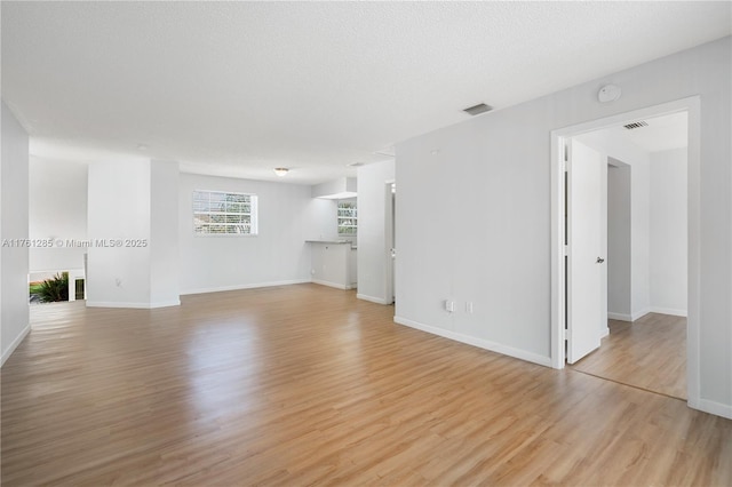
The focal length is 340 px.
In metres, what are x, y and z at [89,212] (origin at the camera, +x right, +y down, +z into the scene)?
(-4.91, -0.56, 5.99)

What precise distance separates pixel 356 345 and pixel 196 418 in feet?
6.10

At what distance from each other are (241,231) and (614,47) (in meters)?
7.70

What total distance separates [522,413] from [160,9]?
3.40 metres

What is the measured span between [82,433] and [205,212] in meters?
6.19

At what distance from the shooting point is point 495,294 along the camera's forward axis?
3.58 metres

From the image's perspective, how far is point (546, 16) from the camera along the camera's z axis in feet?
6.54

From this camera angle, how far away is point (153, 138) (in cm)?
458

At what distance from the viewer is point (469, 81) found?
287 cm

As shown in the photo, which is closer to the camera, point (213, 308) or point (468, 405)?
point (468, 405)

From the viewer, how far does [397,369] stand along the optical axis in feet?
10.3

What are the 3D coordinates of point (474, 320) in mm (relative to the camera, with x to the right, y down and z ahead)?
(1220, 871, 3799)

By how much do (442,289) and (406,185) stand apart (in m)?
1.50

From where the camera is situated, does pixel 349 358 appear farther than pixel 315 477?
Yes

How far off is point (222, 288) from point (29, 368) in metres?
4.66

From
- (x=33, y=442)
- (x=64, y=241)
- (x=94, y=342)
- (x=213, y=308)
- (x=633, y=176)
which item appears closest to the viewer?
(x=33, y=442)

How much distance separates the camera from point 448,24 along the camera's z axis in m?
2.06

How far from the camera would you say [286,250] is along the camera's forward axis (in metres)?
8.81

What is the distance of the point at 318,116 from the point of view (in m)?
3.70

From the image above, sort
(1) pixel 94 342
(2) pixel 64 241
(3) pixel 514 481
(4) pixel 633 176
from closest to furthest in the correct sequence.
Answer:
(3) pixel 514 481 < (1) pixel 94 342 < (4) pixel 633 176 < (2) pixel 64 241

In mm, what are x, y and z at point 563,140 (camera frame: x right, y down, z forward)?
(1831, -961, 3123)

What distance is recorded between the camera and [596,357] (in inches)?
134

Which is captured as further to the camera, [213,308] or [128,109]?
[213,308]
